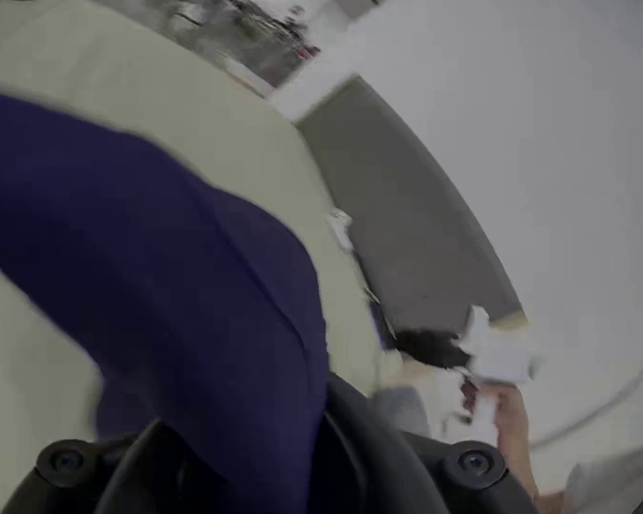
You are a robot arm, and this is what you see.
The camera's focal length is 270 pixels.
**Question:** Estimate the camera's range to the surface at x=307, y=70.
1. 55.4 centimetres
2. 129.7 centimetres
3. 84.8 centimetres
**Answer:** 2

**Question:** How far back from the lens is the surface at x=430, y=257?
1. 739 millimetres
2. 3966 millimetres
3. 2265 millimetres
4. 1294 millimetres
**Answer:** 1

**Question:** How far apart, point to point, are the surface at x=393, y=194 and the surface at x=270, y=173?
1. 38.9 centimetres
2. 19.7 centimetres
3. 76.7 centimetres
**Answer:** 1

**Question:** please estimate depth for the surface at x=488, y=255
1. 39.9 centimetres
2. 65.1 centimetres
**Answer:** 2

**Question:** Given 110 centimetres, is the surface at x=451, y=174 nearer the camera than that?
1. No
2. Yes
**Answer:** 2

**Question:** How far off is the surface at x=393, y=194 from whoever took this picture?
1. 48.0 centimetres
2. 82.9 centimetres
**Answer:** 2

